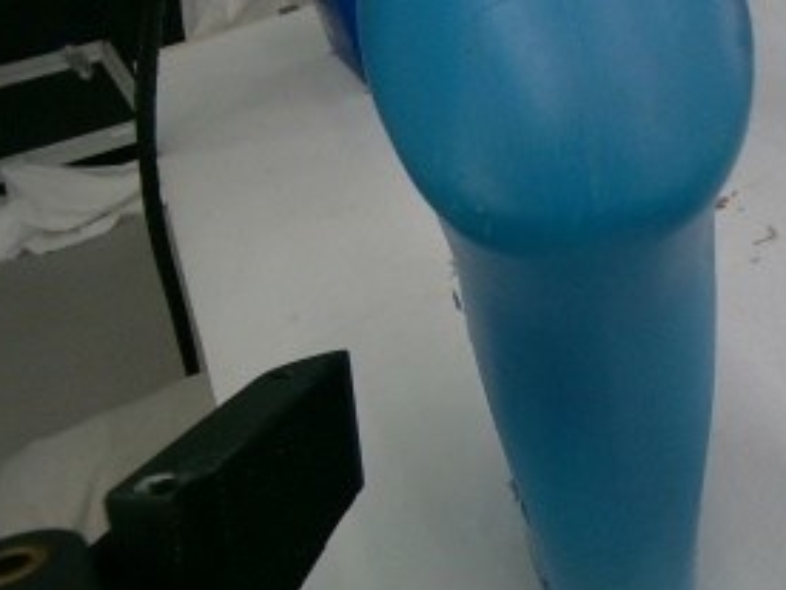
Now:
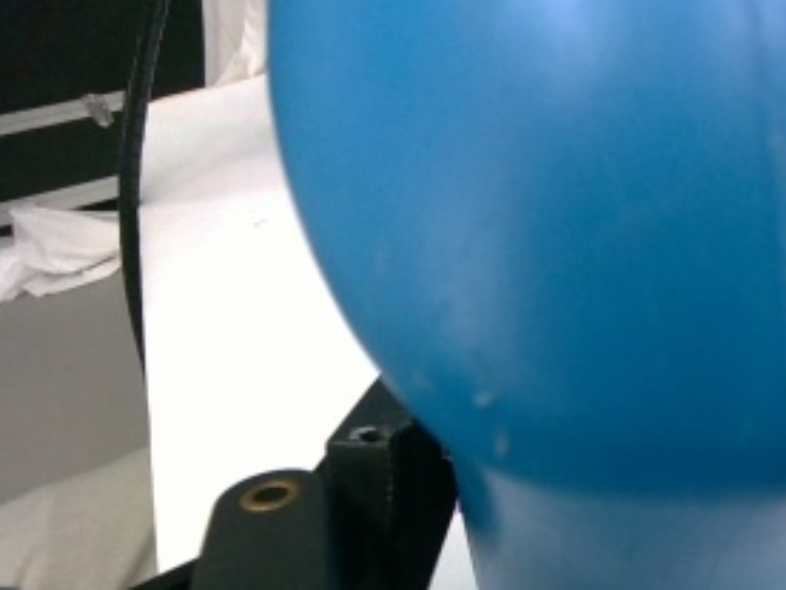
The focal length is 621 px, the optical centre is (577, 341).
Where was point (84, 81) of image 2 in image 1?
[59, 31]
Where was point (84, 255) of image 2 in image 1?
[79, 212]
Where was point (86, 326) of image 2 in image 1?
[91, 282]
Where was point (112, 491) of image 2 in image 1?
[161, 413]
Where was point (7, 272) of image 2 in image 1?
[6, 230]
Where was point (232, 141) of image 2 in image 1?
[232, 93]
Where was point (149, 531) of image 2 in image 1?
hidden
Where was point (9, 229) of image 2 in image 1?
[2, 187]
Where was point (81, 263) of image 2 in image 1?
[77, 220]
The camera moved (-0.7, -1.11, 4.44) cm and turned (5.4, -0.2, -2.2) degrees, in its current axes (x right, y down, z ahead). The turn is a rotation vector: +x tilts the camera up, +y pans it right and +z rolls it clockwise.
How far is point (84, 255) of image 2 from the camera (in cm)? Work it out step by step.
Match in image 1: (79, 212)
Lens distortion: small
With the camera's turn undone = (79, 212) rotated by (-5.4, 0.2, 2.2) degrees = (95, 254)
Parallax in x = 95 − 84 = 11 px
Pixels from centre = 95 − 577 = -482 px
Depth = (focal length × move right − pixels from centre × move ahead) / parallax = (621 × (-0.7) − (-482) × 4.44) / 11 = (-434.7 − (-2140.08)) / 11 = 1705.38 / 11 = 155.0 cm
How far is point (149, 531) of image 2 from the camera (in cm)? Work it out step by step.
Match in image 1: hidden, so can't triangulate
Estimated depth ≈ 36.1 cm
